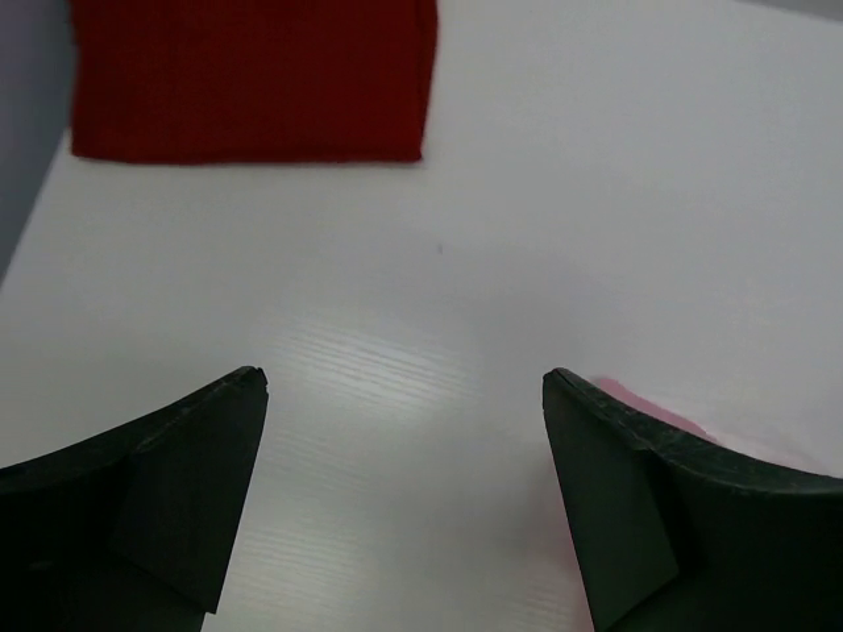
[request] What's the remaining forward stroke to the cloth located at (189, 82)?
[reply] 10.3 inches
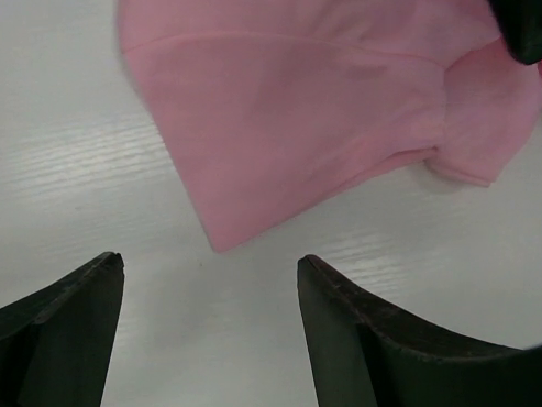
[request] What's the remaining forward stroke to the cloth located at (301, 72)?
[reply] 5.4 inches
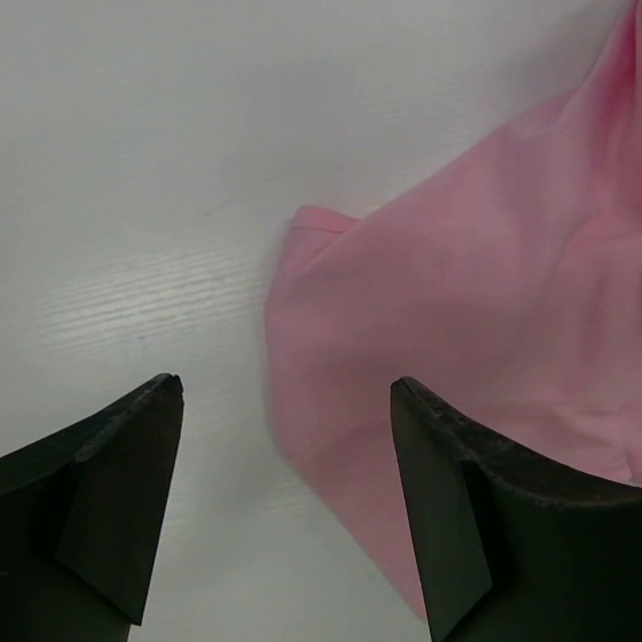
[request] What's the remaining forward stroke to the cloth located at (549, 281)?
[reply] 4.6 inches
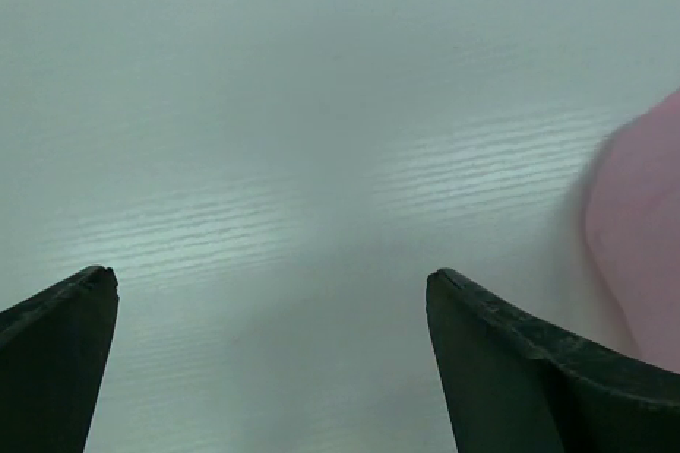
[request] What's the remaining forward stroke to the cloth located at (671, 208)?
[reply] 3.6 inches
